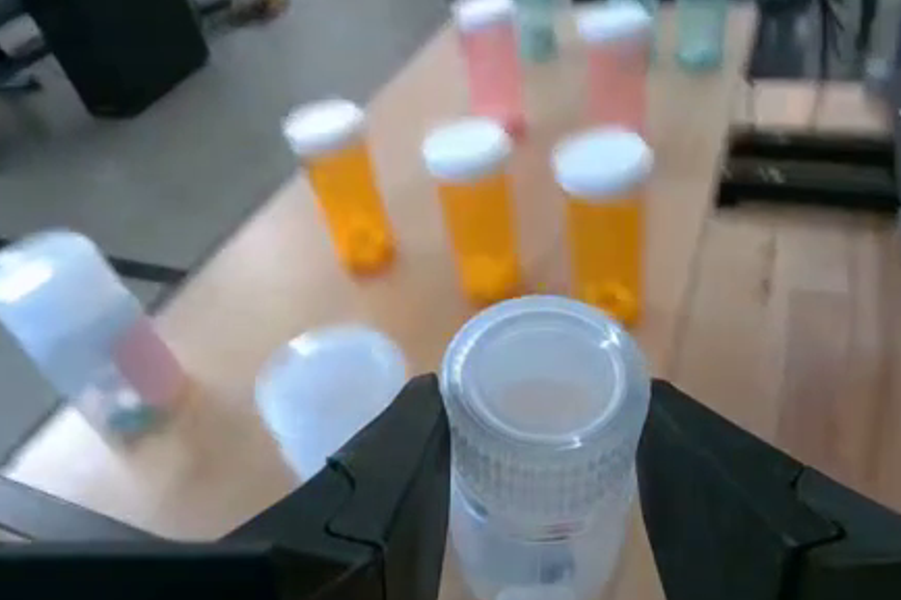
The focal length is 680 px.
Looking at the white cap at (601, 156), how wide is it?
It measures about 0.028 m.

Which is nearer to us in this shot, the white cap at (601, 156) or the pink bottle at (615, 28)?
The nearer one is the white cap.

